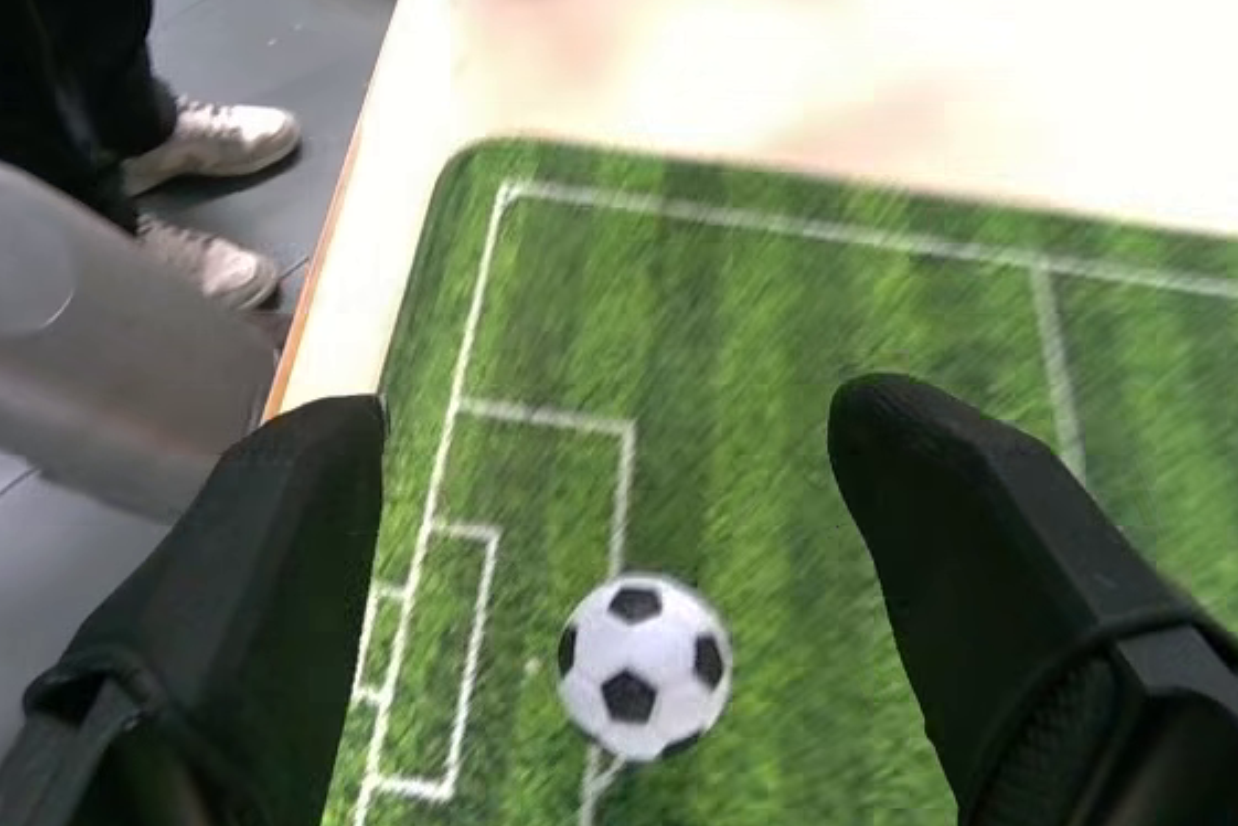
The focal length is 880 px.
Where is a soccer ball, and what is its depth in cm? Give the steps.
Pixel: (643, 648)
Endpoints: (581, 604), (707, 730)
Apparent span = √((707 - 581)² + (730 - 604)²) = 178 px
Physical span ≈ 2.3 cm
Distance = focal length · physical span / apparent span = 880 · 2.3 / 178 = 11.4 cm
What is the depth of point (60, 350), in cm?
30.9
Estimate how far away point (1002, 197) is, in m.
0.175
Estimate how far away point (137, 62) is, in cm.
84.2
